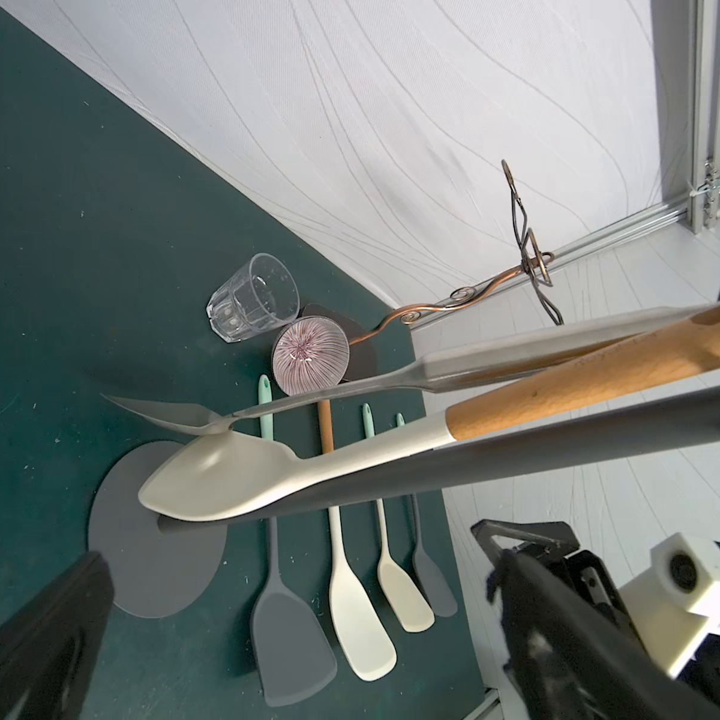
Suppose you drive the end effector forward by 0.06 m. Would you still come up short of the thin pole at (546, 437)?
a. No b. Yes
b.
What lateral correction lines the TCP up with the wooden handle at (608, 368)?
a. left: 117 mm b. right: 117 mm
b.
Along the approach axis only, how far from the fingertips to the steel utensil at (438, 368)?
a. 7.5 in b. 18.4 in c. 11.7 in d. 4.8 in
d.
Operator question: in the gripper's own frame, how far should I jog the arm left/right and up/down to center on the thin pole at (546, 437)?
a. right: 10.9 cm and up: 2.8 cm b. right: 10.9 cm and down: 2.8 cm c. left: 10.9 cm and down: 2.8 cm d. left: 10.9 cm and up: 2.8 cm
b.
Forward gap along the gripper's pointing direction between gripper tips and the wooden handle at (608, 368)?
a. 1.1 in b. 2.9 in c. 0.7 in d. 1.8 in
b.
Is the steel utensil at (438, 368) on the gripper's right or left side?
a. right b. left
a.
